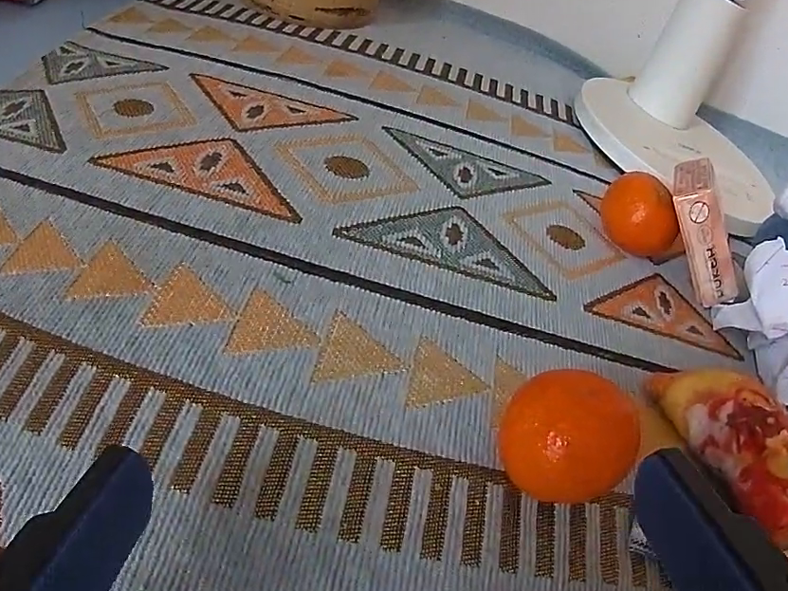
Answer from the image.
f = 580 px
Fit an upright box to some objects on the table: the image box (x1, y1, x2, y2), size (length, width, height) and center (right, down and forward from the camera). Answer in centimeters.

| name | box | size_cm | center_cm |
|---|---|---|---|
| orange fruit | [498, 369, 640, 504] | [3.7, 2.8, 3.1] | [4.3, 4.2, 14.8] |

